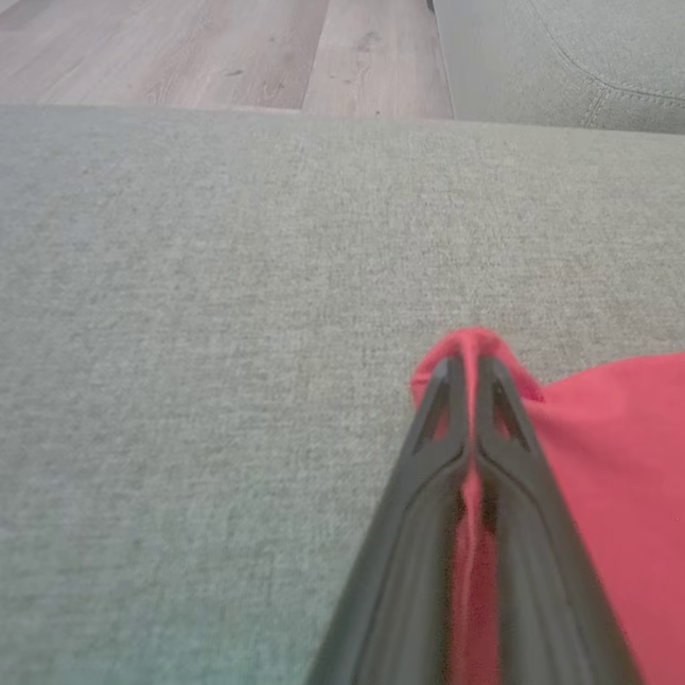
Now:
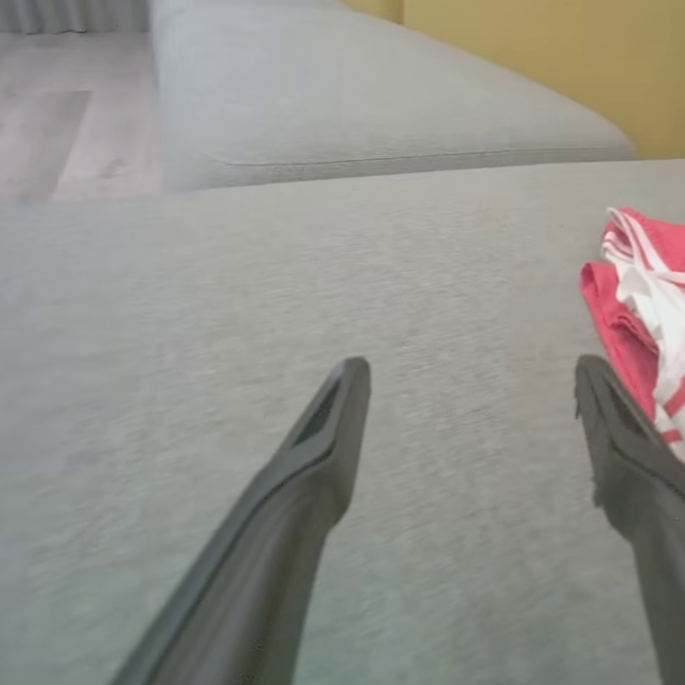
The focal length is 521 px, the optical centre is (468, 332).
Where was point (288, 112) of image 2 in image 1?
[681, 30]
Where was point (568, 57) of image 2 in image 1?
out of view
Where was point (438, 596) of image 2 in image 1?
out of view
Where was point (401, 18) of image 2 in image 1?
out of view
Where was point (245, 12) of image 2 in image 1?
out of view
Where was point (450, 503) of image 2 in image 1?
out of view
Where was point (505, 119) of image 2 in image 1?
out of view
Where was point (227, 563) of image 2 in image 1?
on the gripper
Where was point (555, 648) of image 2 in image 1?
out of view
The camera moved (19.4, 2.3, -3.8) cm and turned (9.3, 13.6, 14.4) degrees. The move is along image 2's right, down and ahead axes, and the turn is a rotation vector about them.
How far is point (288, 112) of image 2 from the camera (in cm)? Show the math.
Same point in image 1: (681, 30)
Lens distortion: small
With the camera's turn undone = (681, 30) rotated by (-9.3, -13.6, -14.4) degrees = (477, 122)
Disparity in x = 477 - 288 = 189 px
Pixels from centre = 477 - 468 = 9 px
Depth = (focal length * move right - pixels from centre * move ahead) / disparity = (521 * 19.4 - 9 * (-3.8)) / 189 = (10107.4 - (-34.2)) / 189 = 10141.6 / 189 = 53.7 cm
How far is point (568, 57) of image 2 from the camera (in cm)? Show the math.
Same point in image 1: out of view, so can't triangulate
Depth ~ 81.9 cm
